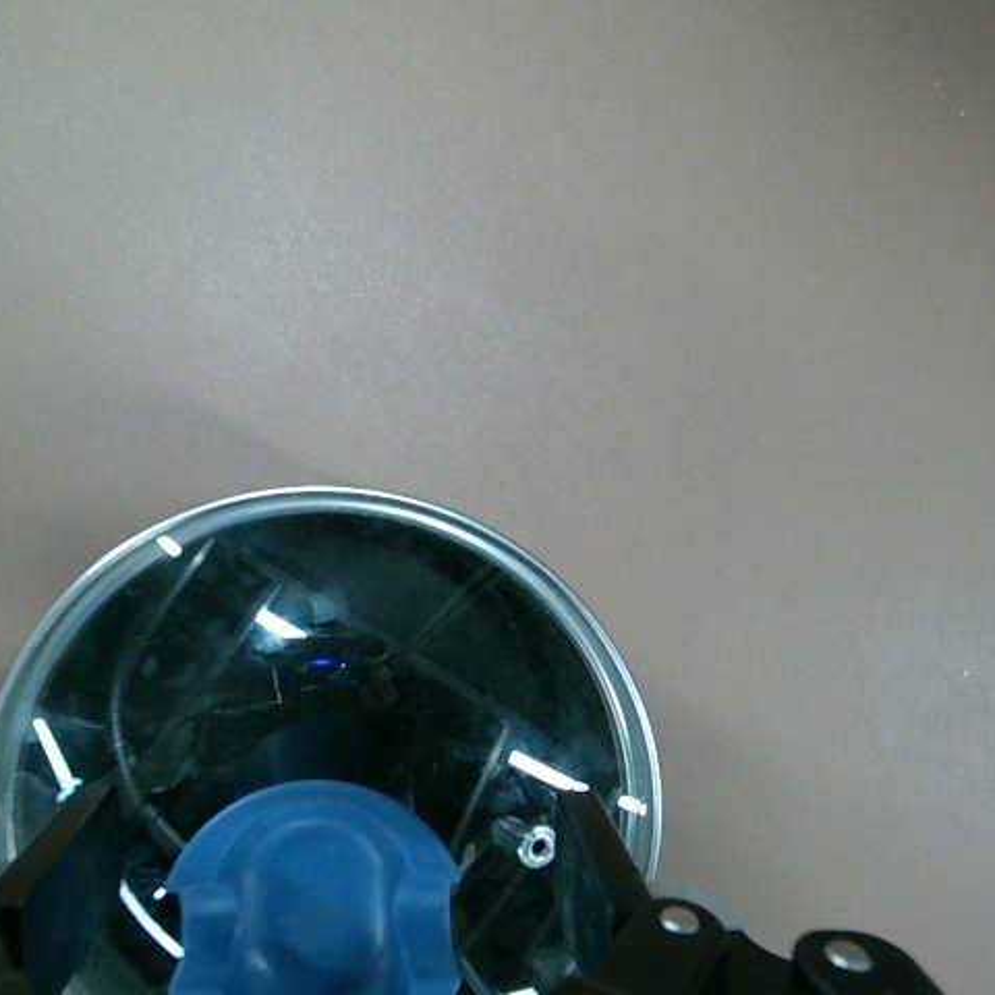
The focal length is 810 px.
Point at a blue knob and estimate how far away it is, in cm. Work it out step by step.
Pixel: (311, 890)
Edges: (168, 888), (452, 888)
Size in the image = 452 − 168 = 284 px
Physical size ≈ 5.6 cm
Distance = focal length × physical size / size in the image = 810 × 5.6 / 284 = 16.0 cm
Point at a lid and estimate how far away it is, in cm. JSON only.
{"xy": [307, 633], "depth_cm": 21.0}
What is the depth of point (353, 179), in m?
0.28
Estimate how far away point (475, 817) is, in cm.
21.0
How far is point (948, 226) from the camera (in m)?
0.28
